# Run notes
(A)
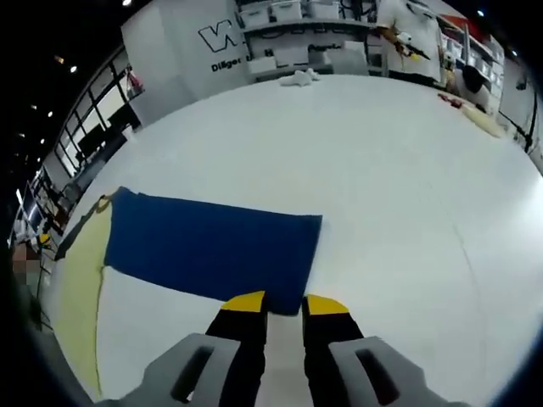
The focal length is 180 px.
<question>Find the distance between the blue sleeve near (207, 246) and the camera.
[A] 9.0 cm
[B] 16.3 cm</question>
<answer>B</answer>
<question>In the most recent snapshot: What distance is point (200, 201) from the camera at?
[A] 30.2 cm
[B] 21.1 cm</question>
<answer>B</answer>
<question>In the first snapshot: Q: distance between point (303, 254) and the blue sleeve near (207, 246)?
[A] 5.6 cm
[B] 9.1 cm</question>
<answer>B</answer>
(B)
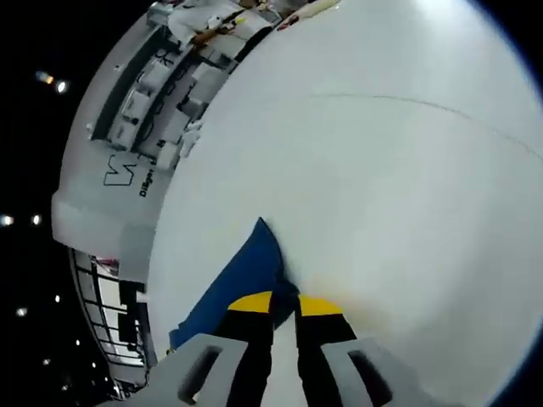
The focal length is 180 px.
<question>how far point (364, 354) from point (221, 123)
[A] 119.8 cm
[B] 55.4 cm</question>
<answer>B</answer>
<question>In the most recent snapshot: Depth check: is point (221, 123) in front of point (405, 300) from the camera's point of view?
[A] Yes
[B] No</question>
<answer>B</answer>
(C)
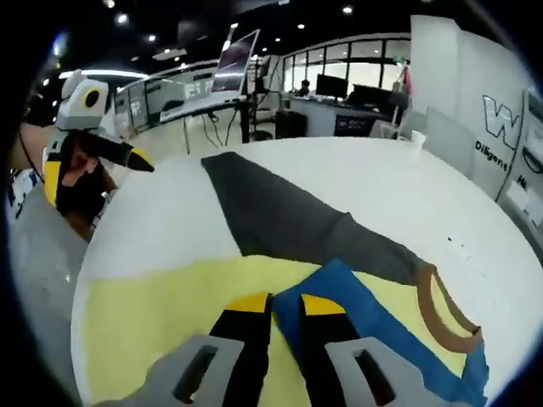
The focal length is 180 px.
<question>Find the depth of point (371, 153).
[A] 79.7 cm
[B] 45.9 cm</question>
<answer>B</answer>
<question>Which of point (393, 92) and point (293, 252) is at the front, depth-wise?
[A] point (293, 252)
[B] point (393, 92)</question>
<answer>A</answer>
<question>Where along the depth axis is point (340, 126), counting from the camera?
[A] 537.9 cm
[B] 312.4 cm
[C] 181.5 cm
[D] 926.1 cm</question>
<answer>C</answer>
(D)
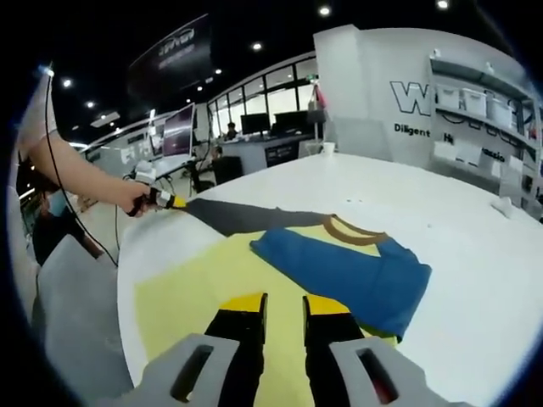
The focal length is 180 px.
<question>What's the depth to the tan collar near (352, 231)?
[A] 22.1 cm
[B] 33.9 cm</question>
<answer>B</answer>
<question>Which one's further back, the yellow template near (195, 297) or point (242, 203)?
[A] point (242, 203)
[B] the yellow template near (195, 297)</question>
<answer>A</answer>
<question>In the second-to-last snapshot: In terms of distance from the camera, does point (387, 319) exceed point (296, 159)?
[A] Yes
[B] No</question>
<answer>B</answer>
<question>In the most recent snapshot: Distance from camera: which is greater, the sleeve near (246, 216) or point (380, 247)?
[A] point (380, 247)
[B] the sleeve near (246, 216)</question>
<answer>B</answer>
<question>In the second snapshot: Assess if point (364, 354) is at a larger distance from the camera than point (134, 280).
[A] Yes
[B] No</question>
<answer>B</answer>
